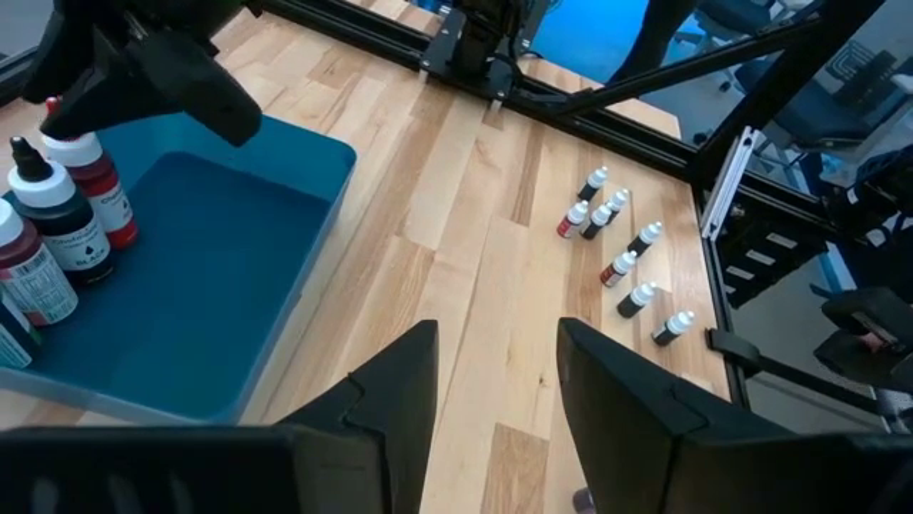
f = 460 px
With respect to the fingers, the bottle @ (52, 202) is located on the left.
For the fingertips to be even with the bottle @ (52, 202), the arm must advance 168 millimeters.
